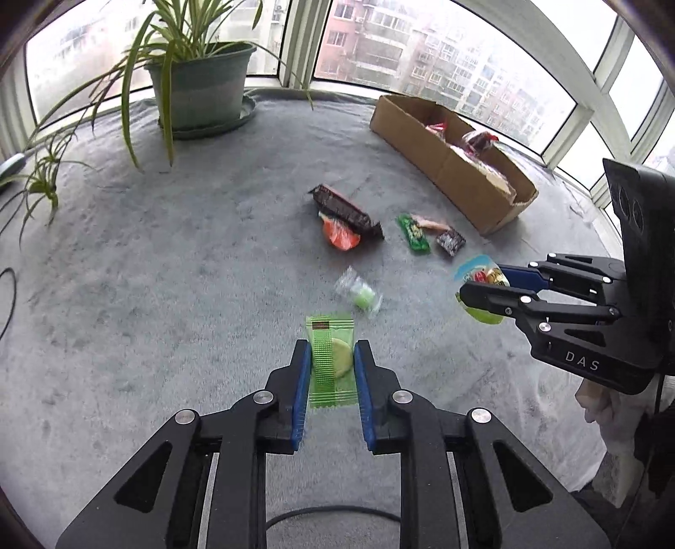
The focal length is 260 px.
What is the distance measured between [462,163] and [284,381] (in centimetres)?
30.2

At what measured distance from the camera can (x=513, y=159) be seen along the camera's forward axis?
51.7 cm

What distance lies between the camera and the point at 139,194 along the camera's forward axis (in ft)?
0.68

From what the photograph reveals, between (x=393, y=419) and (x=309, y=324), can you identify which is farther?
(x=309, y=324)

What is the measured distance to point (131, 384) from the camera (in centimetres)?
12.9

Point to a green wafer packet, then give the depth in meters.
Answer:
[331,359], 0.122 meters

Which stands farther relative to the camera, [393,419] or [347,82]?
[347,82]

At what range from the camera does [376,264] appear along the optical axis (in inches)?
8.82

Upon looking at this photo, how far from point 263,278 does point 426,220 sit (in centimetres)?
18.0

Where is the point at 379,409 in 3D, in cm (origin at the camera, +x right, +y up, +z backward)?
(1.5, -4.2, -7.7)

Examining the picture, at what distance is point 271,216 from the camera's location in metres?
0.23

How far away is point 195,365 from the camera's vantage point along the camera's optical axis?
150mm

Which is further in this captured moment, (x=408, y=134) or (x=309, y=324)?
(x=408, y=134)

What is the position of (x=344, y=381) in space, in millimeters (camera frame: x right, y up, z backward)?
(6, -49, -120)

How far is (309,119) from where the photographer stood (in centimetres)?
33.8

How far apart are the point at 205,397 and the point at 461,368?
0.20m

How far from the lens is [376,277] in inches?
8.52

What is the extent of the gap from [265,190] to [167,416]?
0.21m
